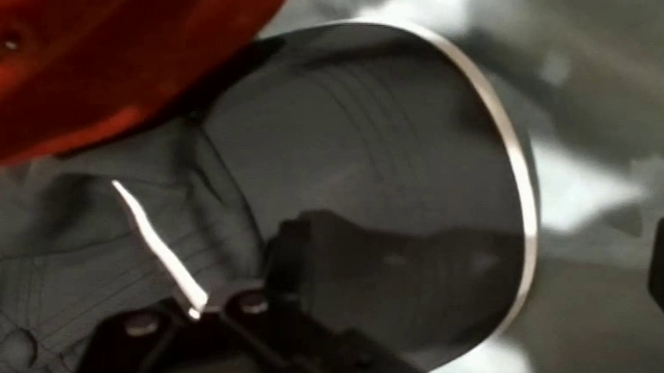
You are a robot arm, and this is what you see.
From this vantage point, how far off is the surface at (148,76)? Use inches.
Answer:
6.1 inches.
Depth estimate for the surface at (228,94), please. Use inches.
Answer:
7.4 inches.
how far the surface at (228,94) from the surface at (456,239)
Use inches.
Answer:
3.1 inches.
